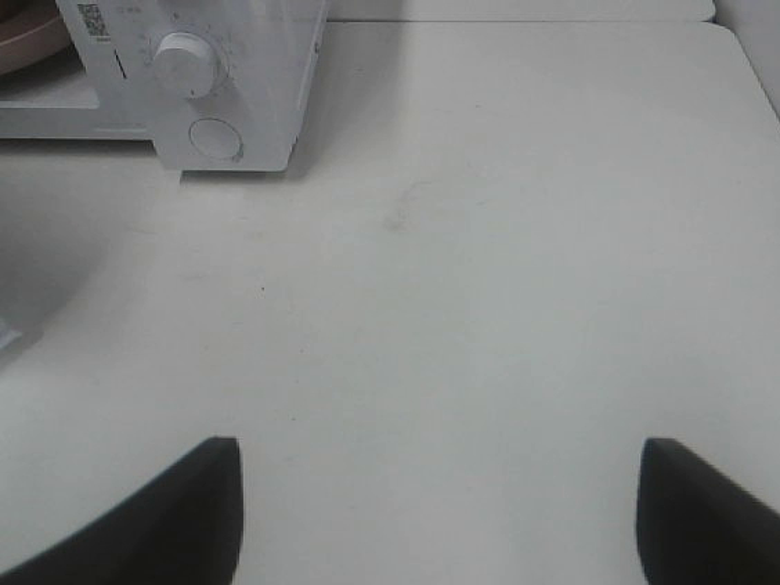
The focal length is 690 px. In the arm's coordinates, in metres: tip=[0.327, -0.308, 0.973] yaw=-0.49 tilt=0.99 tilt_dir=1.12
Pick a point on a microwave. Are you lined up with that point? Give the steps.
Microwave: pixel (237, 71)
Going straight down, the gripper lands: below the picture
Error right in the picture: about -0.137 m
Error up in the picture: about 0.343 m
Picture right, in the arm's axes = (cos(yaw), sin(yaw)) = (cos(-0.49), sin(-0.49)) = (0.882, -0.471)
Picture up, in the arm's axes = (-sin(yaw), cos(yaw)) = (0.471, 0.882)
Move = error right * picture right + error up * picture up = -0.137 * (0.882, -0.471) + 0.343 * (0.471, 0.882) = (0.041, 0.367) m
Goal = tip + move = (0.327, -0.308) + (0.041, 0.367) = (0.368, 0.059) m
Length of the move = sqrt(0.041^2 + 0.367^2) = 0.369 m
Lined up (within 0.02 m)? 0.369 >= 0.02, so no
